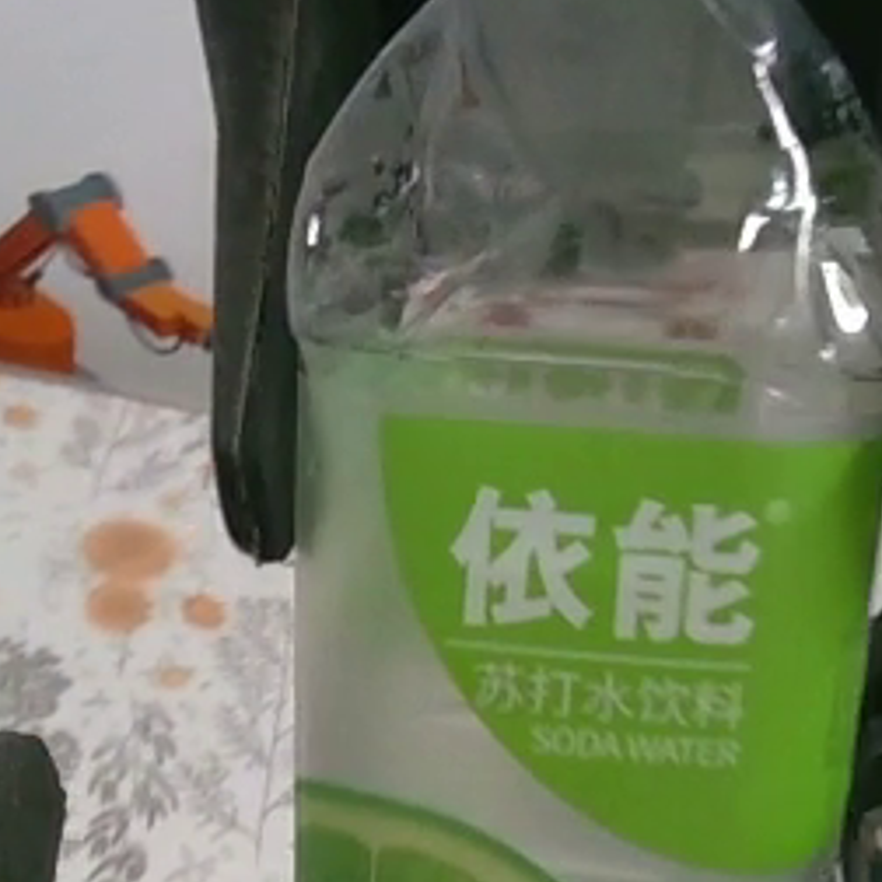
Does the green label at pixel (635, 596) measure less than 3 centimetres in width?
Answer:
No
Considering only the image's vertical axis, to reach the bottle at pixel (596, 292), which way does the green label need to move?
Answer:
Up
